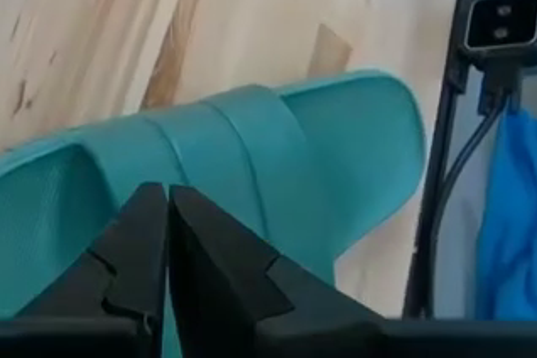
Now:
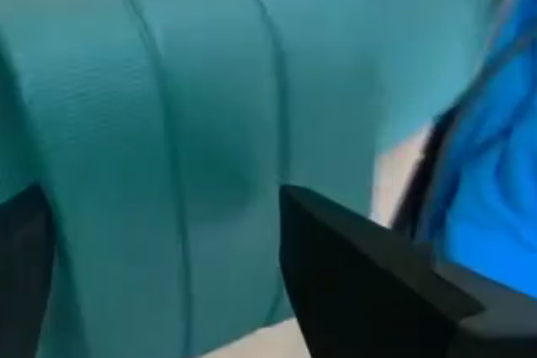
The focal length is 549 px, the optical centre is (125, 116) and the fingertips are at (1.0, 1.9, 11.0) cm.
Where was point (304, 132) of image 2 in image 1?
[278, 202]
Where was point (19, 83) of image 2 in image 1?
[106, 178]
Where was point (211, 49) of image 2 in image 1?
[212, 152]
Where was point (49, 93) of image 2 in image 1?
[122, 181]
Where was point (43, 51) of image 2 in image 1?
[117, 161]
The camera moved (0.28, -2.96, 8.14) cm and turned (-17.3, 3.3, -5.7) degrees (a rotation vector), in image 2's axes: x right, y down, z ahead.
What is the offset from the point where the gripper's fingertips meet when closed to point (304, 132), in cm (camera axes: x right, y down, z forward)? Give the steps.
In image 1: (278, 202)
Lens distortion: small
With the camera's turn undone = (278, 202) rotated by (17.3, -3.3, 5.7) degrees = (243, 48)
Shift in y = 48 - 132 = -84 px
Pixels from centre = 48 - 116 = -68 px
Depth = (focal length * move down - pixels from centre * move ahead) / shift = (549 * (-2.96) - (-68) * 8.14) / (-84) = (-1625.04 - (-553.52)) / (-84) = -1071.52 / (-84) = 12.8 cm
Right of the camera = (x - centre x) * depth / focal length = (304 - 125) * 12.8 / 549 = 4.2 cm
Down from the camera = (y - centre y) * depth / focal length = (132 - 116) * 12.8 / 549 = 0.4 cm
Offset = (right, down, depth) - fingertips = (4.2, 0.4, 12.8) - (1.0, 1.9, 11.0) = (3.2, -1.5, 1.8) cm
Between the fingers? no
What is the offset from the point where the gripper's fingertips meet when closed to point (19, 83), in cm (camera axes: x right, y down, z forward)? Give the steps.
In image 1: (106, 178)
Lens distortion: small
With the camera's turn undone = (106, 178) rotated by (17.3, -3.3, 5.7) degrees = (76, 7)
Shift in y = 7 - 83 = -76 px
Pixels from centre = 7 - 116 = -109 px
Depth = (focal length * move down - pixels from centre * move ahead) / shift = (549 * (-2.96) - (-109) * 8.14) / (-76) = (-1625.04 - (-887.26)) / (-76) = -737.78 / (-76) = 9.7 cm
Right of the camera = (x - centre x) * depth / focal length = (19 - 125) * 9.7 / 549 = -1.9 cm
Down from the camera = (y - centre y) * depth / focal length = (83 - 116) * 9.7 / 549 = -0.6 cm
Offset = (right, down, depth) - fingertips = (-1.9, -0.6, 9.7) - (1.0, 1.9, 11.0) = (-2.9, -2.5, -1.3) cm
Between the fingers? no
